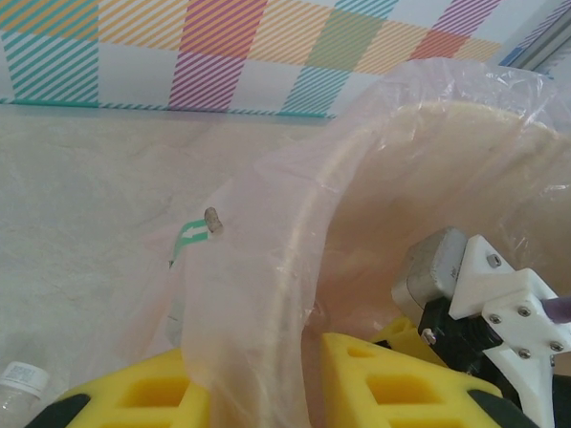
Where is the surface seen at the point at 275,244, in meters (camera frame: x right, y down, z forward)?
(-0.002, 0.007, 0.083)

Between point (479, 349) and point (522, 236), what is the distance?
11.4cm

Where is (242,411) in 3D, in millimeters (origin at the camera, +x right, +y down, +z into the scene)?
(-8, 36, 67)

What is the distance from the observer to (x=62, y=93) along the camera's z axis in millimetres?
431

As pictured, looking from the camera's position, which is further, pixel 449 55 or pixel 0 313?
pixel 449 55

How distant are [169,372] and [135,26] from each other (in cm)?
42.1

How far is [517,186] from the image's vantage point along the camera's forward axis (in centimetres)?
19.8

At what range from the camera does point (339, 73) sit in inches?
22.07

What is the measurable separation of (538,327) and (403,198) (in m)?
0.081

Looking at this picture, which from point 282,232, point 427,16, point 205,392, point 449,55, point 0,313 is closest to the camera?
point 205,392

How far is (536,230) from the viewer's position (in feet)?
0.694

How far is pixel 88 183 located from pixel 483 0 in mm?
574

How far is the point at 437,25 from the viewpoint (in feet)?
1.781

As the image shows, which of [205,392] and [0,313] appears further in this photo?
[0,313]

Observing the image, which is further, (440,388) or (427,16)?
(427,16)

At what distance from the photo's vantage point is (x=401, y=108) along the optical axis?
0.135 metres

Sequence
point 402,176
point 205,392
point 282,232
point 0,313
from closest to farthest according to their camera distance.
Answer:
point 205,392, point 282,232, point 402,176, point 0,313

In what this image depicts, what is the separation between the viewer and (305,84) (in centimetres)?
55.7

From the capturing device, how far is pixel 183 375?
69mm

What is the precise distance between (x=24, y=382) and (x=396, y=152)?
288 mm

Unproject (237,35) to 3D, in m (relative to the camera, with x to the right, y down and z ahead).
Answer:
(-0.057, -0.214, 0.446)

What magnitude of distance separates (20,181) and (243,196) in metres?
0.368

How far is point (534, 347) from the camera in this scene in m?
0.131
